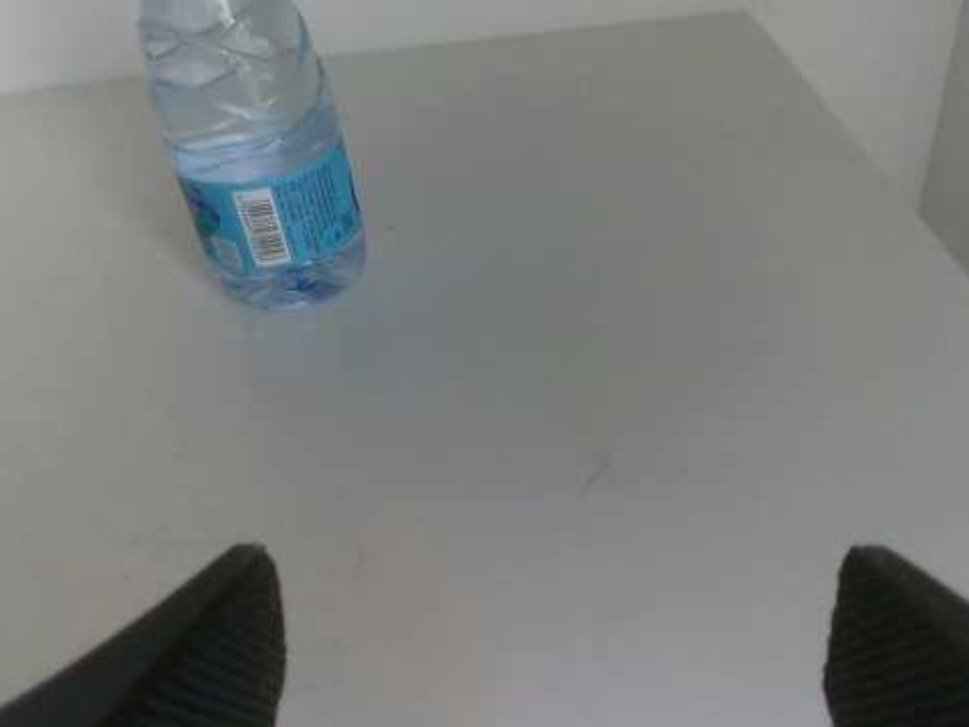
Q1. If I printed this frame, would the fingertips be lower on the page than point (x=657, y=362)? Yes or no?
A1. yes

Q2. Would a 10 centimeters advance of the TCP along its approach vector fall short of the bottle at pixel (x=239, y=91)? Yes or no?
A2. yes

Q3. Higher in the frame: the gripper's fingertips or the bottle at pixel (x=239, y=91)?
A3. the bottle at pixel (x=239, y=91)

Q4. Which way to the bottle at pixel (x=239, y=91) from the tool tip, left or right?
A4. left

